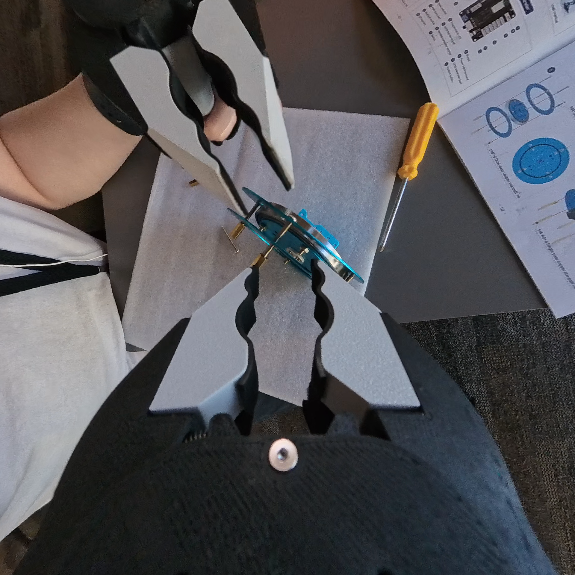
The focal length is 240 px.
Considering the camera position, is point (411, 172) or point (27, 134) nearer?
point (411, 172)

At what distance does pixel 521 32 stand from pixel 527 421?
1055 millimetres

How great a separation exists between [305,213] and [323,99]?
14.8cm

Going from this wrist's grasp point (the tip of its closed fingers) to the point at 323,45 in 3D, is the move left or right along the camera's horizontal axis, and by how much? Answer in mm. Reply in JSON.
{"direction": "right", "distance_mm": 41}

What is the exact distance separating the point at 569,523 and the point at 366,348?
130.6 cm

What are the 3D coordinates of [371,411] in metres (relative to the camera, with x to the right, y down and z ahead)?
(0.022, 0.032, 0.063)

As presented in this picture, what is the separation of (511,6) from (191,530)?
38.9cm

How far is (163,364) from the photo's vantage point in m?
0.075

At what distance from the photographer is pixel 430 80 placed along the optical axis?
22.6 cm

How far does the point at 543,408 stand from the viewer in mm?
781

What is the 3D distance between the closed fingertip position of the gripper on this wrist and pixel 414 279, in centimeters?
15.1

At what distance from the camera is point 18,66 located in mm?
1422

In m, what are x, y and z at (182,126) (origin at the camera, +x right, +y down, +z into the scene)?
(-0.054, -0.082, 0.124)

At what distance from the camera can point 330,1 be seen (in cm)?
26.2

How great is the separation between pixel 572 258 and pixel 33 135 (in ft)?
1.815

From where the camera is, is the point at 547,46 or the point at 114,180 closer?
the point at 547,46

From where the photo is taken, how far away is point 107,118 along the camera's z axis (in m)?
0.245

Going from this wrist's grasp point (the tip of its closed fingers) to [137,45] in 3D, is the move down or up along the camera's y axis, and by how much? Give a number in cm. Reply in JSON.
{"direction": "up", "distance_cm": 11.6}

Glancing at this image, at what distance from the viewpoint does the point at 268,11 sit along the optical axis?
0.915 feet

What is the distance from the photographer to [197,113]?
0.157 metres

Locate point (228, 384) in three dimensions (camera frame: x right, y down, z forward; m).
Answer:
(-0.017, 0.027, 0.068)

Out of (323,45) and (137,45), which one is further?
(323,45)

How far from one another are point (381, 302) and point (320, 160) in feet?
0.534

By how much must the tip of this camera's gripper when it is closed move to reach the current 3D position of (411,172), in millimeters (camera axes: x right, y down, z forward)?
(119, -96, 75)

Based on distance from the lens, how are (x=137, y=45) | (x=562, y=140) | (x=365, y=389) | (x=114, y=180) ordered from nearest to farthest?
(x=365, y=389)
(x=137, y=45)
(x=562, y=140)
(x=114, y=180)

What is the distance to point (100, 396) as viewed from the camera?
258 millimetres

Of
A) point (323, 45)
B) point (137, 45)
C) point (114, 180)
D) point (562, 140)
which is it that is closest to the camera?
point (137, 45)
